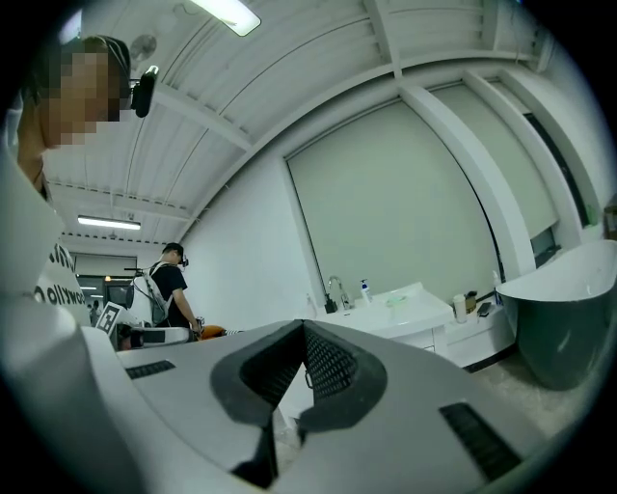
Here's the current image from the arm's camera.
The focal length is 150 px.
Who is nearer to the camera, the point at (x=304, y=167) or the vanity at (x=405, y=318)?
(A) the vanity at (x=405, y=318)
(B) the point at (x=304, y=167)
Answer: A
I want to know how far the point at (x=353, y=114) is from the camera.
(A) 0.8 m
(B) 1.2 m
Answer: B
Camera distance of the point at (x=262, y=118)?
(A) 1.3 m
(B) 0.2 m
(C) 0.7 m
(D) 0.4 m
Answer: A
how far between the vanity at (x=405, y=318) and the point at (x=396, y=218)
(A) 1.2 m
(B) 2.8 m
(C) 1.8 m
(D) 0.8 m
Answer: D
